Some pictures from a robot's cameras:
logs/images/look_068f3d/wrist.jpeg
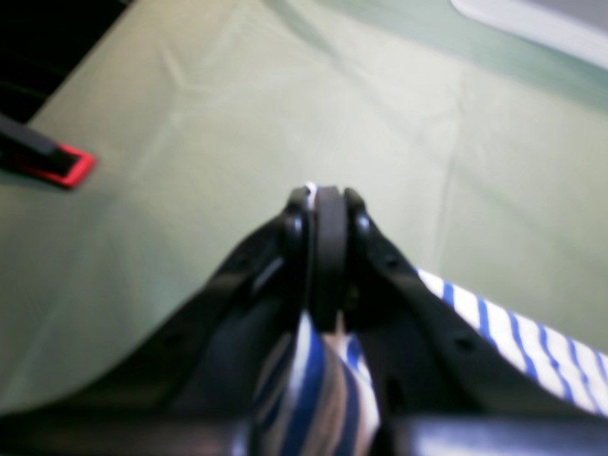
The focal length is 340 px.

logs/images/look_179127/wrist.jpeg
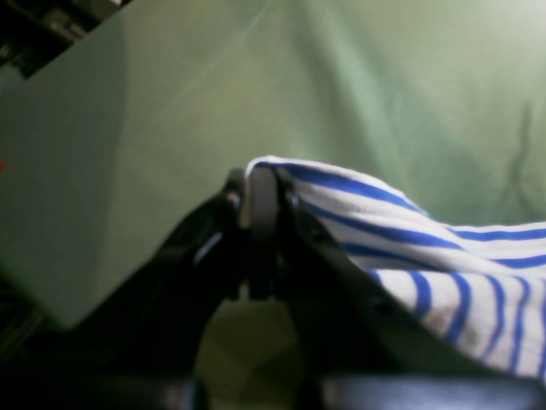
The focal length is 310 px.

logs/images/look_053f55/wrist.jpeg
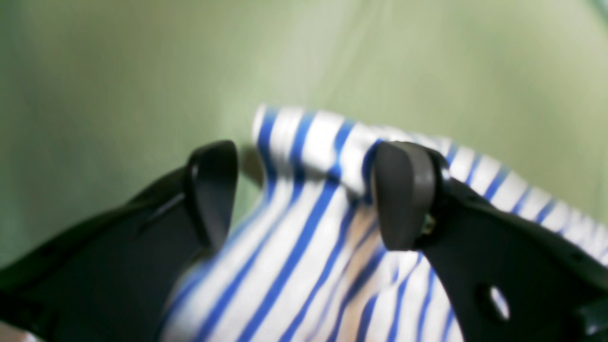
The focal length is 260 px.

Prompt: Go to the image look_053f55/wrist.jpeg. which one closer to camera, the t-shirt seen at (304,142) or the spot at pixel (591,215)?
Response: The t-shirt seen at (304,142).

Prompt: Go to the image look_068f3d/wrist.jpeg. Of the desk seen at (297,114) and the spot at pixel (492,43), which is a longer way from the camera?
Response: The spot at pixel (492,43).

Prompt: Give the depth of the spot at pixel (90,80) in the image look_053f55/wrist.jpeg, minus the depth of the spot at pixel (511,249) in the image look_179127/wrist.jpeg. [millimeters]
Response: -74 millimetres.

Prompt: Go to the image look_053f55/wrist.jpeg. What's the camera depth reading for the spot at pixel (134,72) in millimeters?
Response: Roughly 121 millimetres.

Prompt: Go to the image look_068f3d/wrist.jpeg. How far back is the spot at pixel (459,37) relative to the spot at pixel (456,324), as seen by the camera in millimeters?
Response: Roughly 315 millimetres.

